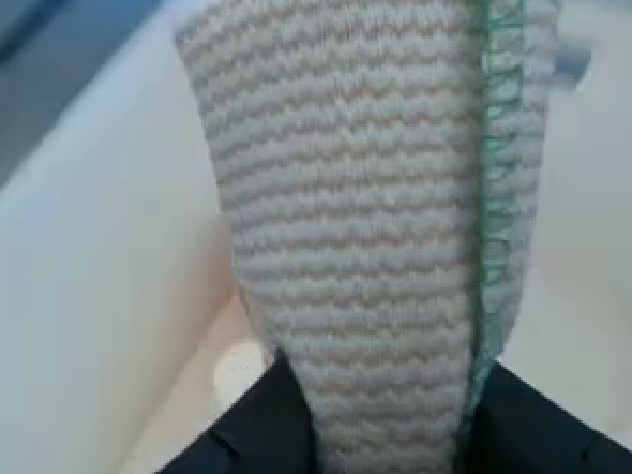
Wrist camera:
**What's the depth to the knitted bandage roll located at 378,194?
(1) 5.0 cm (2) 8.0 cm**
(2) 8.0 cm

**As seen in the photo, which lies farther from the camera: the point at 116,20 or the point at 345,7?
(1) the point at 116,20 (2) the point at 345,7**
(1) the point at 116,20

**dist the point at 127,421 to the knitted bandage roll located at 378,194?
(1) 55.8 cm (2) 22.5 cm (3) 35.4 cm (4) 14.3 cm**
(3) 35.4 cm

